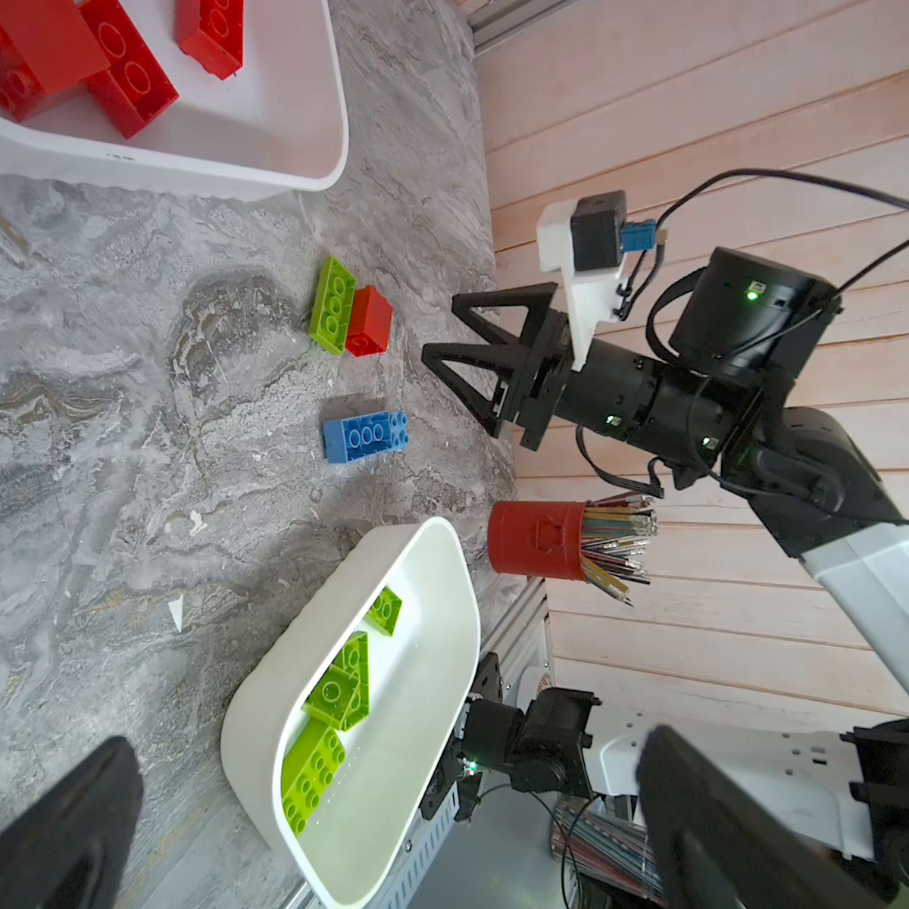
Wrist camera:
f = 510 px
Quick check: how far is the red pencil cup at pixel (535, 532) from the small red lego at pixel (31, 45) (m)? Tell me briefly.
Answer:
Just about 0.576m.
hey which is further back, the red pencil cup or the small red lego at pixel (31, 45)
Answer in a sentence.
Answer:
The red pencil cup is the farther one.
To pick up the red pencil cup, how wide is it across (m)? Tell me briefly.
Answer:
0.111m, roughly.
